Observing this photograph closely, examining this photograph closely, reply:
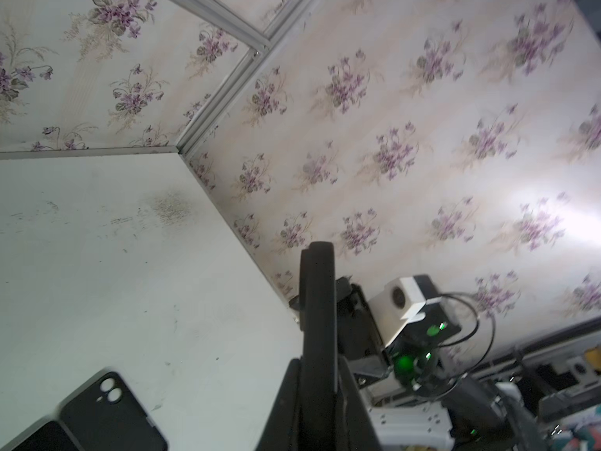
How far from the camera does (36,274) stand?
433 mm

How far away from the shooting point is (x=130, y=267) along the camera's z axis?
1.782 feet

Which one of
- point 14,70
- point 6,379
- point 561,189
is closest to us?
point 6,379

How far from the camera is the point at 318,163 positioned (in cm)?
76.5

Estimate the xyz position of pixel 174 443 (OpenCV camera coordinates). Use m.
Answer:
(-0.202, 0.330, 0.447)

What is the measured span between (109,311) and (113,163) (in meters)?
0.33

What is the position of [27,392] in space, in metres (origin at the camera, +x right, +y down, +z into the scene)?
(-0.347, 0.200, 0.367)

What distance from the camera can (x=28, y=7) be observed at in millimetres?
386

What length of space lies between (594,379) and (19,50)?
1.26m

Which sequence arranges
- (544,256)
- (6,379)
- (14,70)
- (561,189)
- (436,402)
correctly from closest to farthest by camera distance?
(6,379)
(14,70)
(436,402)
(561,189)
(544,256)

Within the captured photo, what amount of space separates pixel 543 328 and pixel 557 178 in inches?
14.54

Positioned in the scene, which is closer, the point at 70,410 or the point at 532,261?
the point at 70,410

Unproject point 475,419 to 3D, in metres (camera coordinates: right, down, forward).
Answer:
(0.302, 0.311, 0.437)

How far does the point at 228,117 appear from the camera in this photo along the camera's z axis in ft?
2.69

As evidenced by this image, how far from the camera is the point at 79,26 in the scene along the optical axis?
17.38 inches

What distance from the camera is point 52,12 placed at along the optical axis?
1.338 feet

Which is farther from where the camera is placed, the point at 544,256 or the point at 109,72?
the point at 544,256

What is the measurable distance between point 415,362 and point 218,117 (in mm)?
786

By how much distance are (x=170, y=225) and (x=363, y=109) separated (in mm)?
560

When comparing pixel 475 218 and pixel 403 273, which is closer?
pixel 475 218

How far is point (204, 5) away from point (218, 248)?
1.643 feet

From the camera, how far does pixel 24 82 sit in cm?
45.7

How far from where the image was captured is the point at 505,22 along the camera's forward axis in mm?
540
